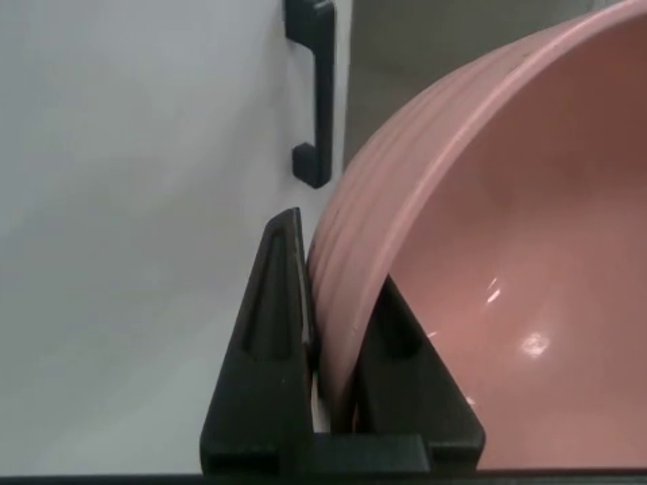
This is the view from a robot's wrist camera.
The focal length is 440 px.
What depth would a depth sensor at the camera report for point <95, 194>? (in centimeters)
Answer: 18.6 cm
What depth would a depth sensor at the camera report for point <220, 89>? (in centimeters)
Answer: 20.2 cm
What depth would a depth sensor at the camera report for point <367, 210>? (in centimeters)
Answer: 8.2 cm
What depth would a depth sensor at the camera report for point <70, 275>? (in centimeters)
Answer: 20.1 cm
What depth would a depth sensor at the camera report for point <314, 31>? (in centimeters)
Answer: 21.6 cm
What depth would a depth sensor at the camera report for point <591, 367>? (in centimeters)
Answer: 15.6 cm
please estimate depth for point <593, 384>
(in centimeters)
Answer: 15.5 cm
